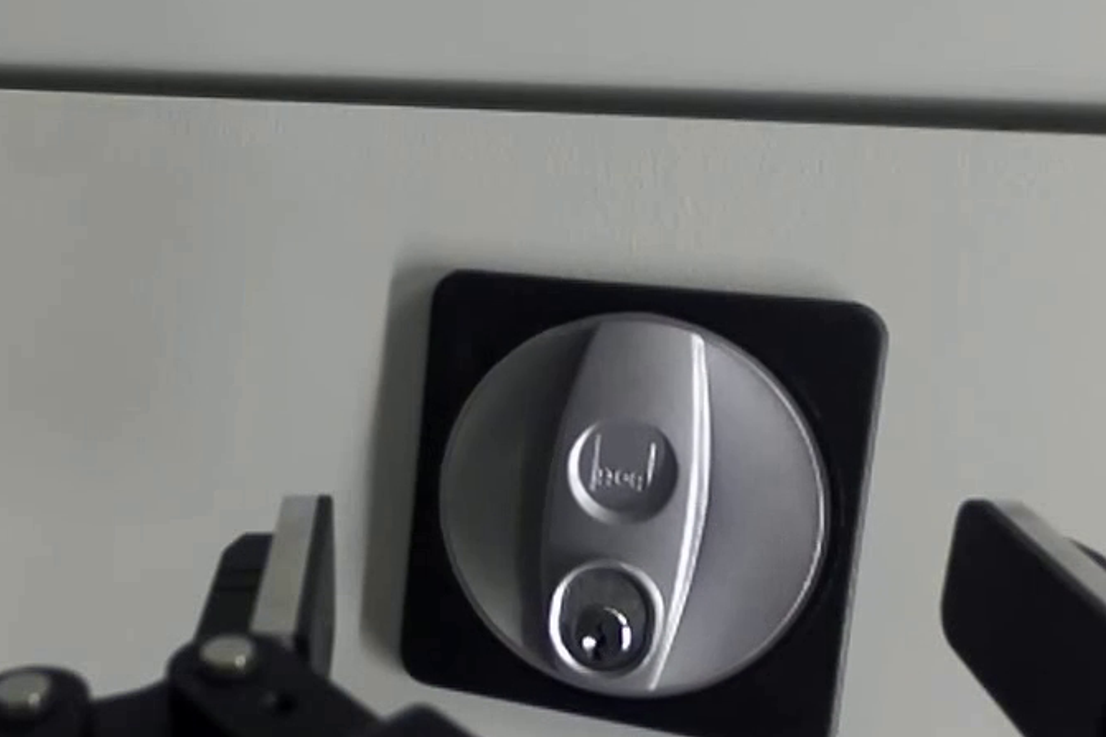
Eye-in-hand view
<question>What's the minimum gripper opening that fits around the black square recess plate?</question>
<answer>8.6 centimetres.</answer>
